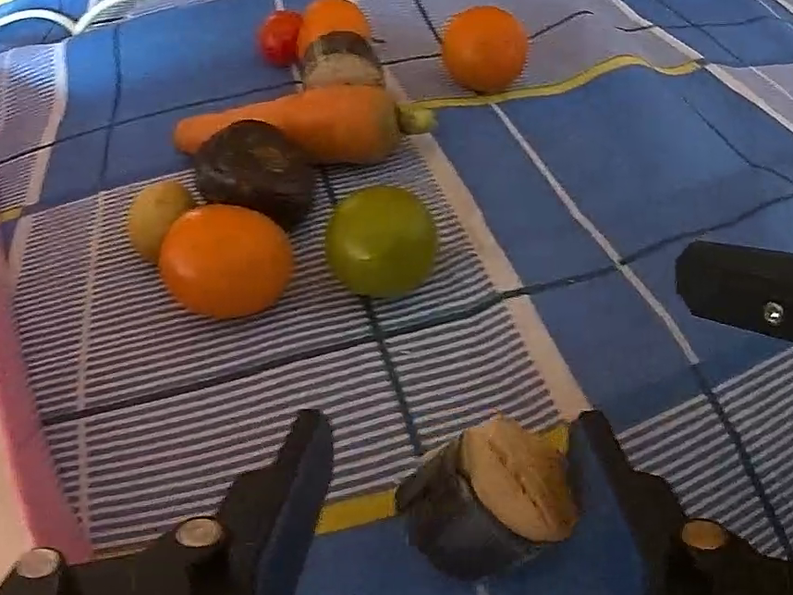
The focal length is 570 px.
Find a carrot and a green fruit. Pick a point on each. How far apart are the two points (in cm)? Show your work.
Carrot: at (306, 122), depth ≈ 19.3 cm
Green fruit: at (380, 240), depth ≈ 15.2 cm
Offset across the image ≈ 5.5 cm
Depth offset = 19.3 − 15.2 = 4.1 cm
Distance = √(offset across the image² + depth offset²) = √(5.5² + 4.1²) = 6.9 cm
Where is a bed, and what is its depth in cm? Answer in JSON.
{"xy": [685, 145], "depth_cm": 21.9}
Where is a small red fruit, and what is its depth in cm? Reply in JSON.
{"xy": [280, 37], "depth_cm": 25.1}
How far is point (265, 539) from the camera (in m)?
0.07
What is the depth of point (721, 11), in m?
0.32
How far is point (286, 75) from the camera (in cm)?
25.5
